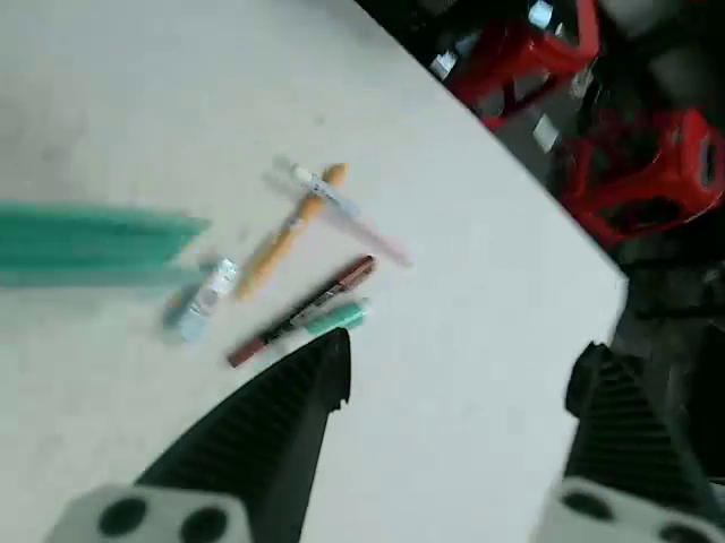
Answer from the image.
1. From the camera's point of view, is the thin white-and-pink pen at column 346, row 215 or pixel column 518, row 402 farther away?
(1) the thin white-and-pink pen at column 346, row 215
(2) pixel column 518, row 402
(2)
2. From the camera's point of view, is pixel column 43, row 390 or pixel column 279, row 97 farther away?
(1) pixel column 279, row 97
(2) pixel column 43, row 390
(1)
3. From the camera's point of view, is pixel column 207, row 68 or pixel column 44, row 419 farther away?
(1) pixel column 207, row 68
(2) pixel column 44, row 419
(1)
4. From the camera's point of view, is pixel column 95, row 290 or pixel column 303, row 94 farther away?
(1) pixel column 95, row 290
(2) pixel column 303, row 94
(2)
